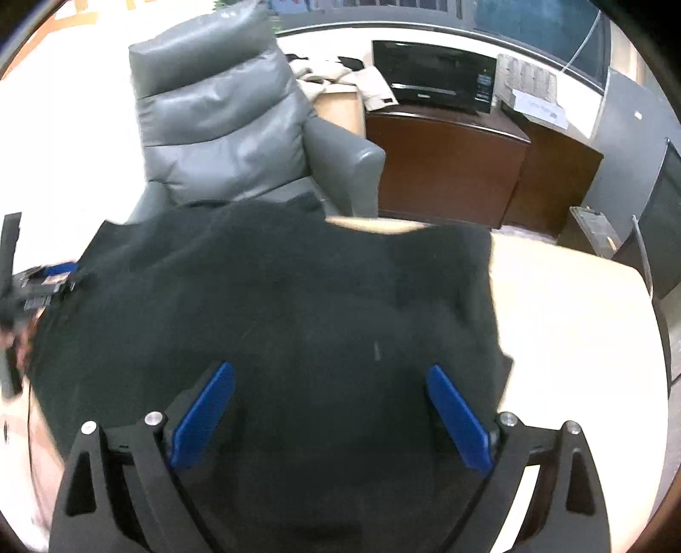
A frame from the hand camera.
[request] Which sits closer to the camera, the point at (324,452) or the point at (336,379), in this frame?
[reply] point at (324,452)
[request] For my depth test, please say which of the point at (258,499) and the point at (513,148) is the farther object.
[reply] point at (513,148)
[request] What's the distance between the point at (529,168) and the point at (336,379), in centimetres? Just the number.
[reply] 123.7
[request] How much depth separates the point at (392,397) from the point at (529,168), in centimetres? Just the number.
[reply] 68.9
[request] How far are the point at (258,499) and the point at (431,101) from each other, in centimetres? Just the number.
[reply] 124.9
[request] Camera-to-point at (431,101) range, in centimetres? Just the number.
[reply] 83.7
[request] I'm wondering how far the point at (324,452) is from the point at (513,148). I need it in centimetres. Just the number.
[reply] 117.7
